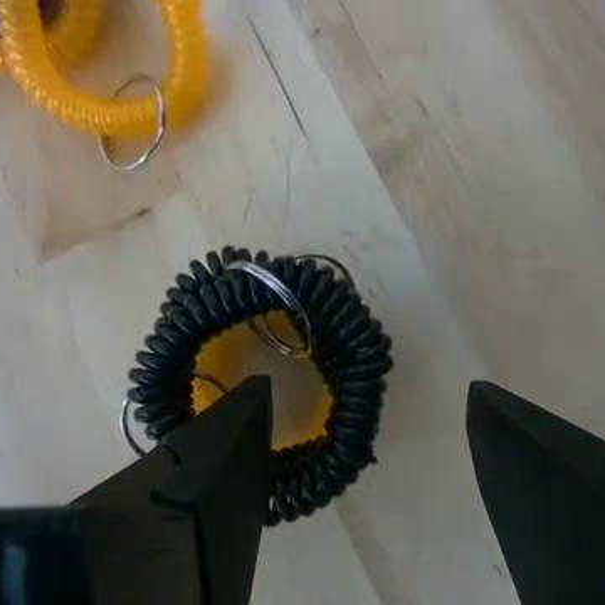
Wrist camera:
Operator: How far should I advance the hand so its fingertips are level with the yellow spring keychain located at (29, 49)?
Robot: 4.8 centimeters
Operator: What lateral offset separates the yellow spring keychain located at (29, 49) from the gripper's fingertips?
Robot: left: 8.3 centimeters
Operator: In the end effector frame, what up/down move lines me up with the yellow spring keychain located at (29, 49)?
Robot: up: 7.0 centimeters
